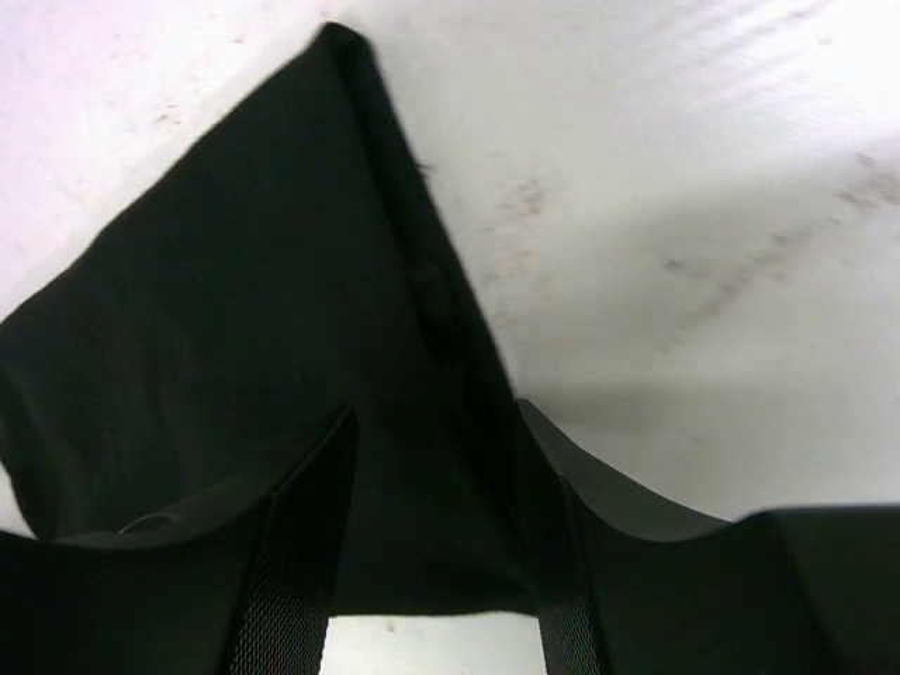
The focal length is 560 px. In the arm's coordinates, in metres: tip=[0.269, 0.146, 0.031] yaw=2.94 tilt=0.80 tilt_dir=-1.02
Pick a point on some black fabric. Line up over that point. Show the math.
Black fabric: at (283, 284)
Spot straight below the gripper: (460, 398)
Offset right in the picture ≈ -0.068 m
Offset up in the picture ≈ 0.026 m
Picture right, in the arm's axes = (cos(yaw), sin(yaw)) = (cos(2.94), sin(2.94)) = (-0.980, 0.200)
Picture up, in the arm's axes = (-sin(yaw), cos(yaw)) = (-0.200, -0.980)
Move = offset right * picture right + offset up * picture up = -0.068 * (-0.980, 0.200) + 0.026 * (-0.200, -0.980) = (0.061, -0.039) m
Goal = tip + move = (0.269, 0.146) + (0.061, -0.039) = (0.330, 0.107) m
Distance to move = sqrt(0.061^2 + (-0.039)^2) = 0.072 m
Already lined up (within 0.02 m)? 0.072 >= 0.02, so no
